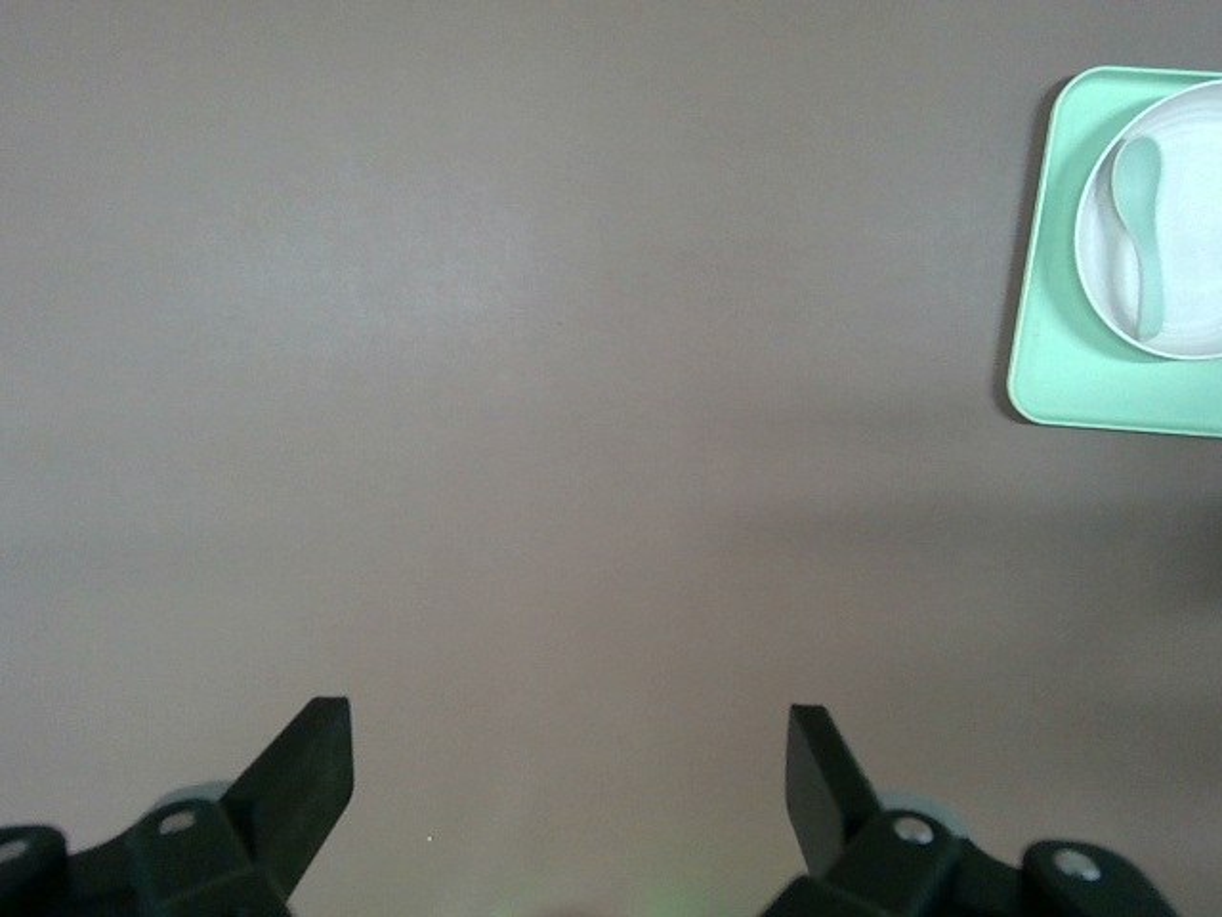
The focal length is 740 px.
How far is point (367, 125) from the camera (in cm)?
57.7
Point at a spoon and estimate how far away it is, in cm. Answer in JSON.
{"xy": [1138, 161], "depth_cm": 56.1}
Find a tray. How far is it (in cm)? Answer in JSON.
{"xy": [1075, 377], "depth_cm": 59.0}
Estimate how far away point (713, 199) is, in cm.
57.9
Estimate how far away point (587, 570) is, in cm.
63.0
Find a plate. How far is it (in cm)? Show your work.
Location: (1186, 123)
Opposite edges: (1148, 107), (1148, 352)
Size in pixels = 352 - 107 = 245 px
Physical size ≈ 18.2 cm
Depth = focal length · physical size / size in pixels = 740 · 18.2 / 245 = 55.0 cm
